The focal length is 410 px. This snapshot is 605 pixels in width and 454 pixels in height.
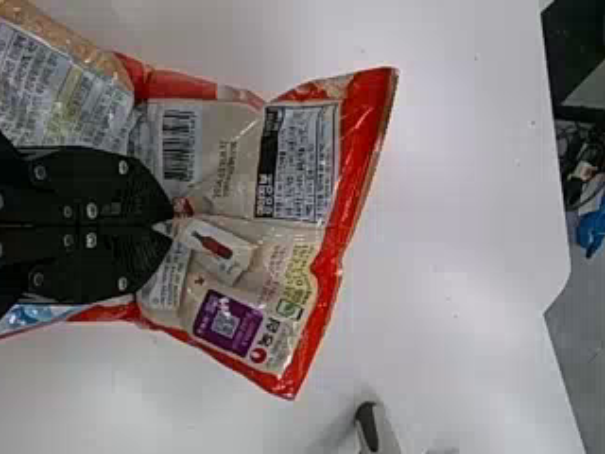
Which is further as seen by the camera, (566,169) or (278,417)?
(566,169)

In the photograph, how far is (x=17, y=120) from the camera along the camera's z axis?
0.19 metres

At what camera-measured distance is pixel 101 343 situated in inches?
10.68

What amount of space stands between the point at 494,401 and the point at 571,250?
7.208ft

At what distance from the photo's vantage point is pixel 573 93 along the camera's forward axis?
72.95 inches

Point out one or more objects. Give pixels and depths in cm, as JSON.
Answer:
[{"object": "printed barcode", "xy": [178, 144], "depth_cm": 22.1}]

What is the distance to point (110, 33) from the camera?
20.9cm

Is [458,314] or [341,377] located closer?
[341,377]

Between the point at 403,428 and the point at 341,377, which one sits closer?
the point at 341,377

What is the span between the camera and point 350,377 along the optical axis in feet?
1.36

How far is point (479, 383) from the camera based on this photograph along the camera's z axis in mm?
582

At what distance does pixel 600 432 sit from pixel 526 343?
16.661ft

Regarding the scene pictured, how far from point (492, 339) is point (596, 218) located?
2.21 meters

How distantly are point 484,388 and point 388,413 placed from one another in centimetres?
20.9

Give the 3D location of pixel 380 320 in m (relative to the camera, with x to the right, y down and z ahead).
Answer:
(0.078, 0.093, 0.409)

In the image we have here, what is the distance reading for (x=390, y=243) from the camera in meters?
0.38

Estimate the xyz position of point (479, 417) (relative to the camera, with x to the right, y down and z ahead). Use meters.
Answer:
(0.270, 0.291, 0.625)

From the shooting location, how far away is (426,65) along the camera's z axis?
12.81 inches
